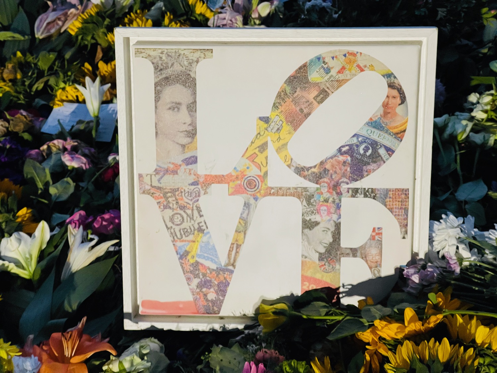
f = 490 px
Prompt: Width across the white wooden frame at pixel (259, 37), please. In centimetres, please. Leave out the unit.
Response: 48.1

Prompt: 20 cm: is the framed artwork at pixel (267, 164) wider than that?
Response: yes

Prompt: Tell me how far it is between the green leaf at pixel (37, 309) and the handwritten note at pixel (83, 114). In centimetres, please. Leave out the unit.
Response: 32.4

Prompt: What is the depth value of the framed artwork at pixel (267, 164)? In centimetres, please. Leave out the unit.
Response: 77.7

